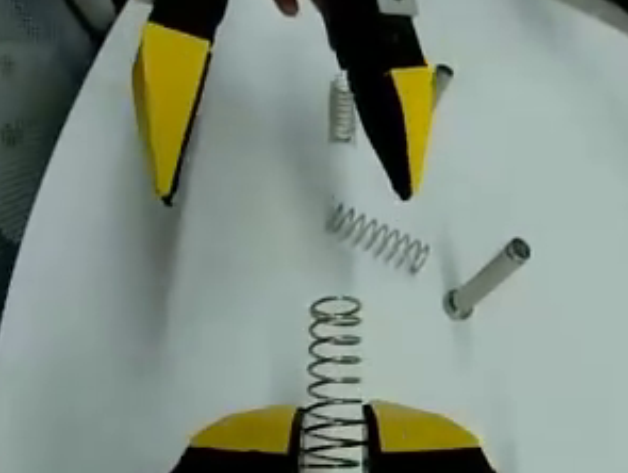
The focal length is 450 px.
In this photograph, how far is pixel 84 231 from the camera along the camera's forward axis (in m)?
0.20

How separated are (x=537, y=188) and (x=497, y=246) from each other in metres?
0.08

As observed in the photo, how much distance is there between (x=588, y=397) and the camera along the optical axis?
0.21 meters

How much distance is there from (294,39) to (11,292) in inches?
10.25

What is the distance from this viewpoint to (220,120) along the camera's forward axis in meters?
0.25

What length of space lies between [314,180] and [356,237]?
41 mm

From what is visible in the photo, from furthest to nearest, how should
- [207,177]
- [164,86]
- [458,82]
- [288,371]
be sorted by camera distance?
1. [458,82]
2. [207,177]
3. [288,371]
4. [164,86]

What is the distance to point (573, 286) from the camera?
9.92 inches

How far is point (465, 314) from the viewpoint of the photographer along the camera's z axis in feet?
0.72

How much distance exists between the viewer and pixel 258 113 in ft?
0.87

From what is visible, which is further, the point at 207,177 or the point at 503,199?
the point at 503,199

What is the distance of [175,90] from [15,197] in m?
0.17

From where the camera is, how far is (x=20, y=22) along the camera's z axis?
20.6 cm

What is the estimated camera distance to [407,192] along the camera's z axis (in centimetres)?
16.5

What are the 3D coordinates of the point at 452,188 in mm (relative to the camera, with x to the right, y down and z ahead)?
(86, -29, 271)

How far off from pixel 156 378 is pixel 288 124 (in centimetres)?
16.5

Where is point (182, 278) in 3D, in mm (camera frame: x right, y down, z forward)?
(-59, 19, 197)

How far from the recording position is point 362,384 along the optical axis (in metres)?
0.19

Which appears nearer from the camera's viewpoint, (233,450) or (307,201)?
(233,450)

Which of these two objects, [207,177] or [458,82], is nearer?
[207,177]

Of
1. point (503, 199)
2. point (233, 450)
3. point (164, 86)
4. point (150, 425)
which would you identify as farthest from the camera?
point (503, 199)

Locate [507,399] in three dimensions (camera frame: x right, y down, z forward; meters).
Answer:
(0.096, 0.082, 0.200)

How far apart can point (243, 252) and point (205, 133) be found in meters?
0.08
